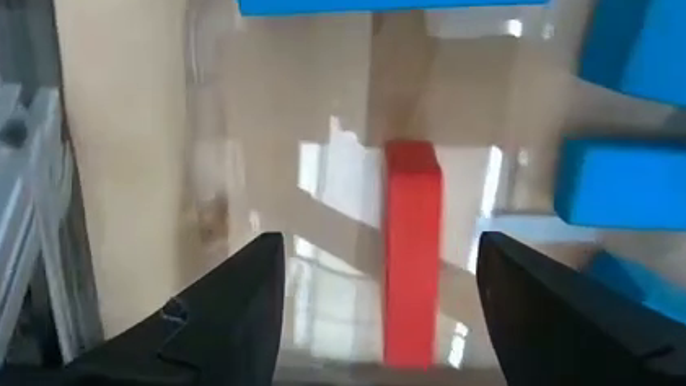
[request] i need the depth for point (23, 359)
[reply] roughly 162 mm
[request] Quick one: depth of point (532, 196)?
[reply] roughly 169 mm
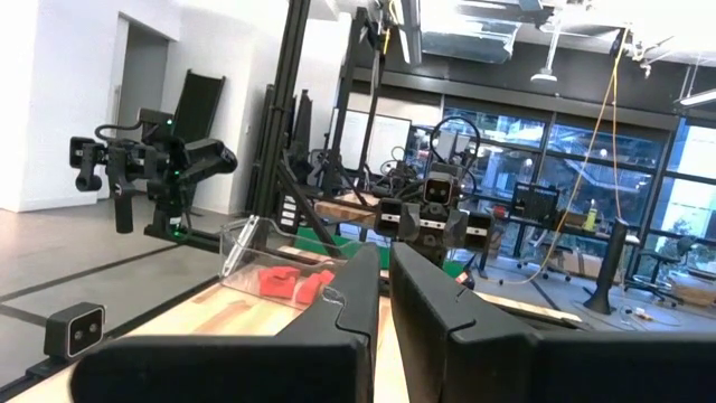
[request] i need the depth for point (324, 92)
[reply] roughly 4727 mm
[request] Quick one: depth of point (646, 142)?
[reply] roughly 4482 mm
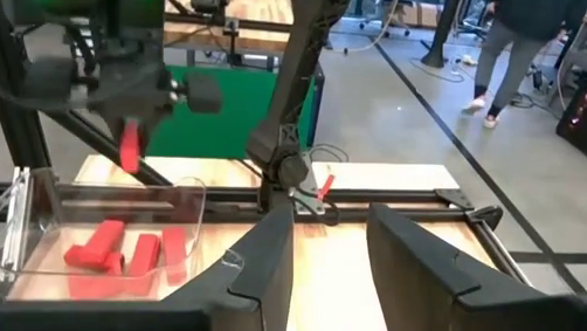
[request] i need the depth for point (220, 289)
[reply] roughly 61 mm
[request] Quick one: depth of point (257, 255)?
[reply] roughly 73 mm
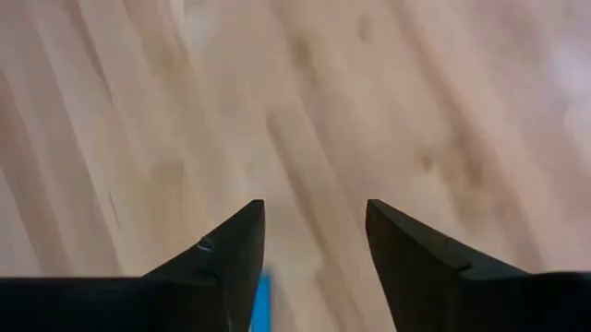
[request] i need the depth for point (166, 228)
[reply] roughly 278 mm
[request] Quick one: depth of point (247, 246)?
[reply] roughly 75 mm
